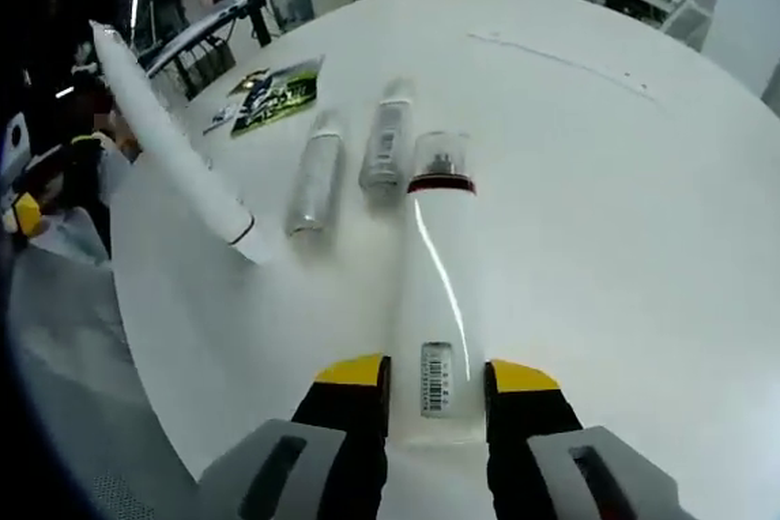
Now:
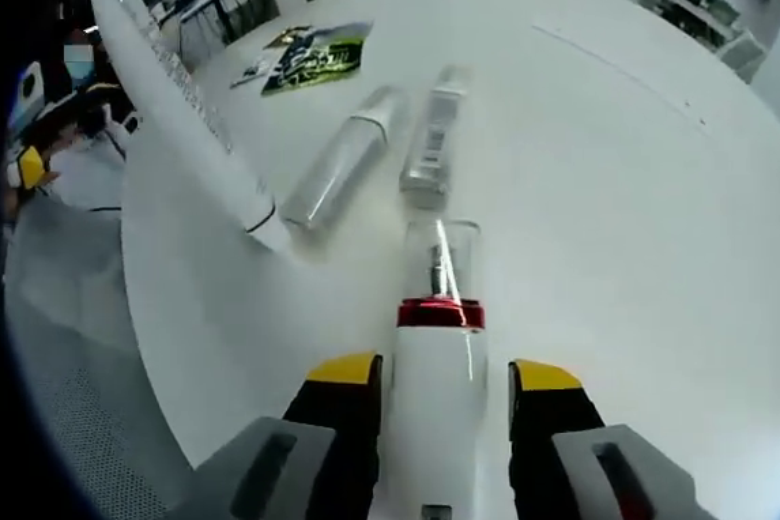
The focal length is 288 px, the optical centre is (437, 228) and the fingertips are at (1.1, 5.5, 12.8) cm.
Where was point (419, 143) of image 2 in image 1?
[373, 147]
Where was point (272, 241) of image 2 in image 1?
[255, 254]
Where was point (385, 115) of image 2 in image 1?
[342, 130]
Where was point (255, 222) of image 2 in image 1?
[236, 235]
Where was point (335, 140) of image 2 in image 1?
[305, 160]
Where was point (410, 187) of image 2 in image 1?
[369, 183]
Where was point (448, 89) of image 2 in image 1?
[394, 99]
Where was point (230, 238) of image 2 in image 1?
[215, 256]
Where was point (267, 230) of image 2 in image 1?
[249, 243]
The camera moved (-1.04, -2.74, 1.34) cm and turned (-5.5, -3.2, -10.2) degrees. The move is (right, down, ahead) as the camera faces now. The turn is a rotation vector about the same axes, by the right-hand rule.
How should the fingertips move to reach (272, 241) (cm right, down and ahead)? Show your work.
In image 1: (255, 254)
Lens distortion: large, but it has little effect on this depth
Corrected for the turn = (255, 254) rotated by (5.5, 3.2, 10.2) degrees = (277, 196)
Shift in y = 196 - 241 = -45 px
Pixels from centre = 196 - 228 = -32 px
Depth = (focal length * move down - pixels from centre * move ahead) / shift = (288 * (-2.74) - (-32) * 1.34) / (-45) = (-789.12 - (-42.88)) / (-45) = -746.24 / (-45) = 16.6 cm
Right of the camera ~ -10.7 cm
Down from the camera ~ 0.8 cm
Offset = (right, down, depth) - fingertips = (-10.7, 0.8, 16.6) - (1.1, 5.5, 12.8) = (-11.8, -4.7, 3.8) cm
Would closing now pinch that exact spot? no
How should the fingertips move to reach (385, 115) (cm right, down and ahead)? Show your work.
In image 1: (342, 130)
Lens distortion: small
Corrected for the turn = (342, 130) rotated by (5.5, 3.2, 10.2) degrees = (378, 85)
Shift in y = 85 - 115 = -30 px
Pixels from centre = 85 - 228 = -143 px
Depth = (focal length * move down - pixels from centre * move ahead) / shift = (288 * (-2.74) - (-143) * 1.34) / (-30) = (-789.12 - (-191.62)) / (-30) = -597.5 / (-30) = 19.9 cm
Right of the camera ~ -3.8 cm
Down from the camera ~ -8.4 cm
Offset = (right, down, depth) - fingertips = (-3.8, -8.4, 19.9) - (1.1, 5.5, 12.8) = (-4.9, -13.9, 7.1) cm
Would closing now pinch that exact spot? no
